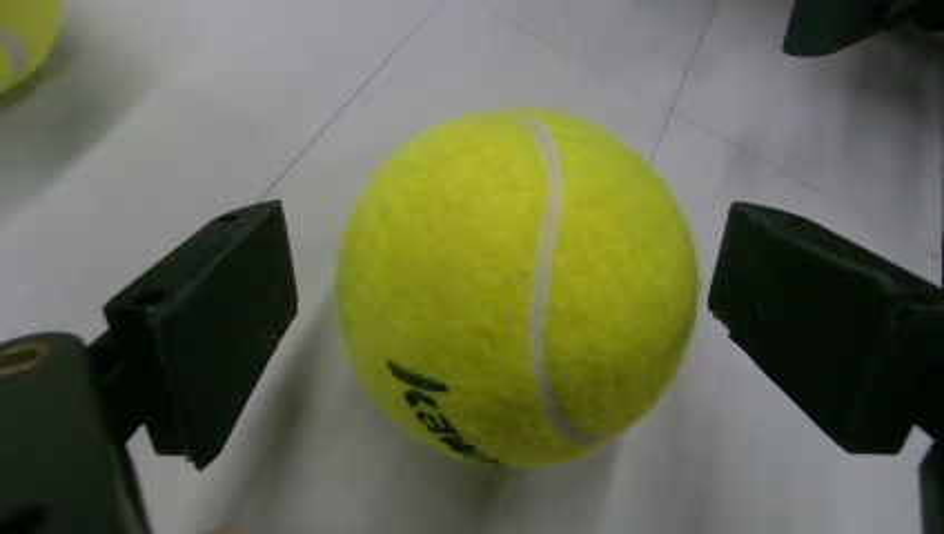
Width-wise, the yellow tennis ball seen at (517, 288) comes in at 5.7 cm.
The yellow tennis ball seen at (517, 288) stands 6.4 cm high.
